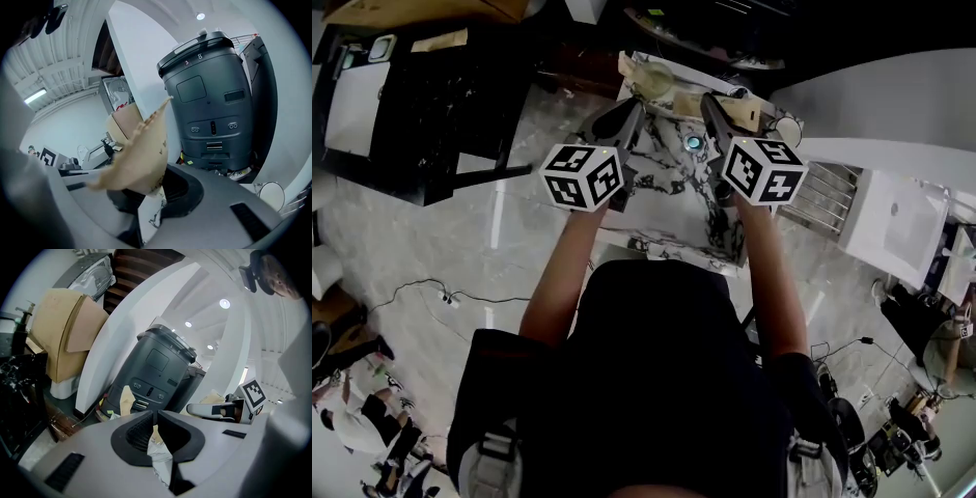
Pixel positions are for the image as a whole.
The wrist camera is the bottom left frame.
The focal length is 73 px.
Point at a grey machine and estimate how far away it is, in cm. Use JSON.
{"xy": [158, 366], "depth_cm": 55.9}
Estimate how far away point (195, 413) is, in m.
0.14
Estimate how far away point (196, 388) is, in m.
0.83
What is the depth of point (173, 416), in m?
0.09
